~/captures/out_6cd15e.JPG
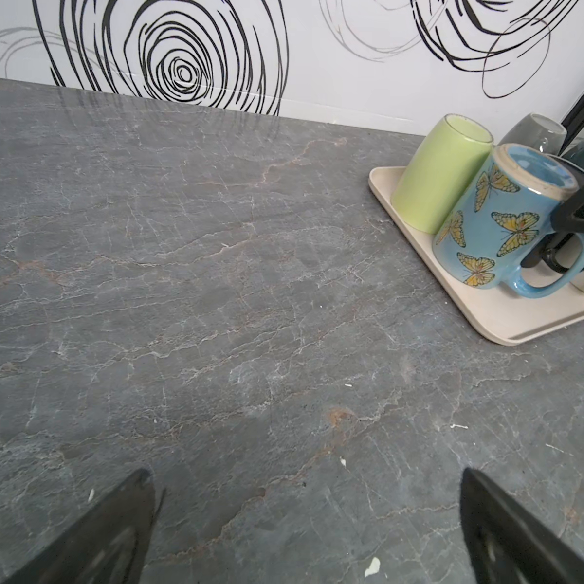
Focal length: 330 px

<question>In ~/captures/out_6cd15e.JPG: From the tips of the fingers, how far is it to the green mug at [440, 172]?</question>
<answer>345 millimetres.</answer>
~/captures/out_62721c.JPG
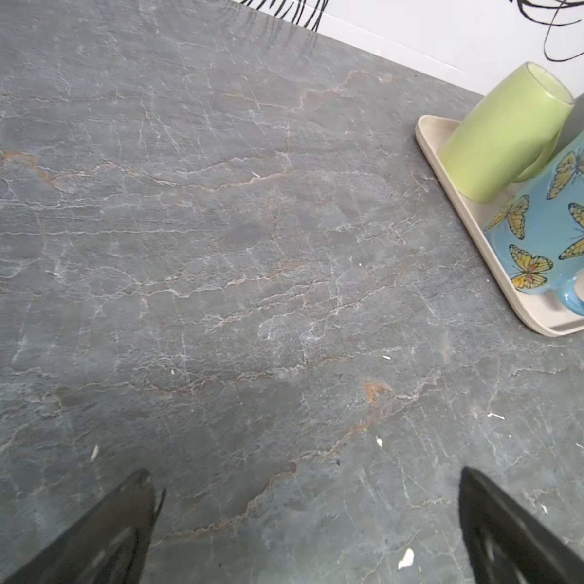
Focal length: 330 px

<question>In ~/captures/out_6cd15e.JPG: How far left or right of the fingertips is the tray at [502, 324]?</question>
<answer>Right by 199 millimetres.</answer>
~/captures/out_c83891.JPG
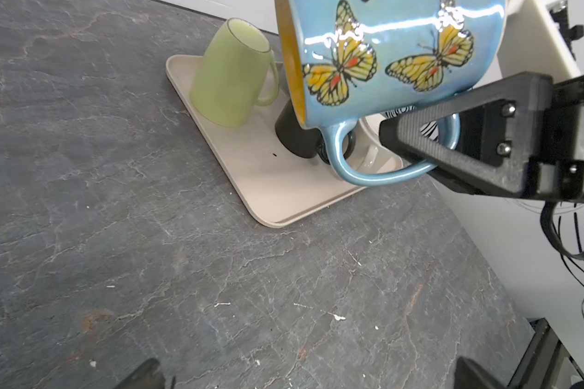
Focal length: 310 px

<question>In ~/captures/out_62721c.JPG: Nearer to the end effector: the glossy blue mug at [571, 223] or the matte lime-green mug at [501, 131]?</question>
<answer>The glossy blue mug.</answer>
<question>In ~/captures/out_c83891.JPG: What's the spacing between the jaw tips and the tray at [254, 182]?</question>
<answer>310 millimetres.</answer>
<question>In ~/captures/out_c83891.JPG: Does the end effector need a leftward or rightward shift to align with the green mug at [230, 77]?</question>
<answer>Left.</answer>
